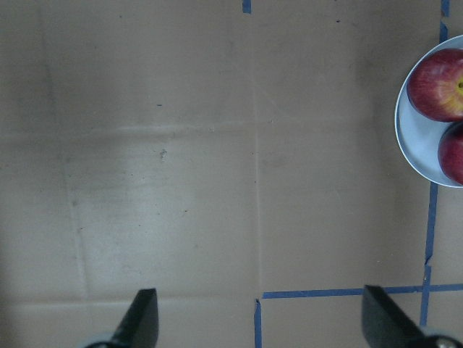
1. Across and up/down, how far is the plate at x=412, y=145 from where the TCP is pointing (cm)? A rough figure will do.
The end effector points straight at the plate at x=412, y=145 after shifting 21 centimeters to the right and 7 centimeters up.
